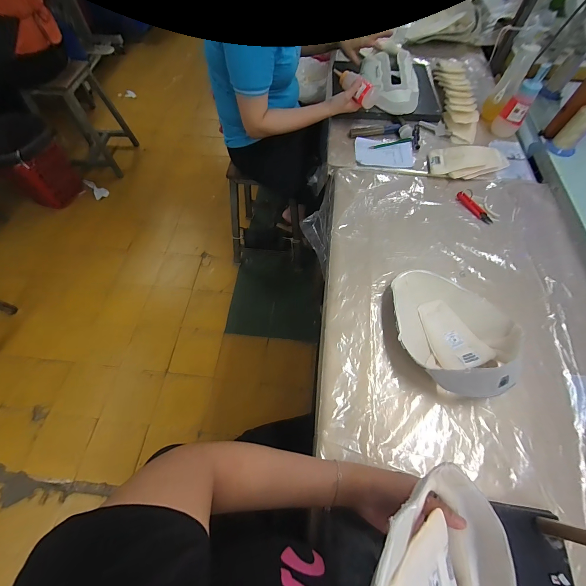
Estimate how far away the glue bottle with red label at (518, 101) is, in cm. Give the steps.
Edge pixels: (551, 64), (496, 136)
Real size across the line of sight ≈ 23.8 cm
Apparent size = √((551 - 496)² + (136 - 64)²) = 91 px
Focal length ≈ 290 px
Depth = focal length · real size / apparent size = 290 · 23.8 / 91 = 75.8 cm
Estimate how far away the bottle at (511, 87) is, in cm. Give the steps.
Edge pixels: (534, 43), (484, 121)
Real size across the line of sight ≈ 25.3 cm
Apparent size = √((534 - 484)² + (121 - 43)²) = 93 px
Depth = focal length · real size / apparent size = 290 · 25.3 / 93 = 78.9 cm
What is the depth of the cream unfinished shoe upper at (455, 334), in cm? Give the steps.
Edge pixels: (392, 304), (518, 369)
Real size across the line of sight ≈ 24.6 cm
Apparent size = √((518 - 392)² + (369 - 304)²) = 142 px
Depth = focal length · real size / apparent size = 290 · 24.6 / 142 = 50.2 cm
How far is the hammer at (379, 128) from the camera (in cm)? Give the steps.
Edge pixels: (349, 130), (411, 128)
Real size across the line of sight ≈ 17.2 cm
Apparent size = √((411 - 349)² + (130 - 128)²) = 62 px
Depth = focal length · real size / apparent size = 290 · 17.2 / 62 = 80.5 cm
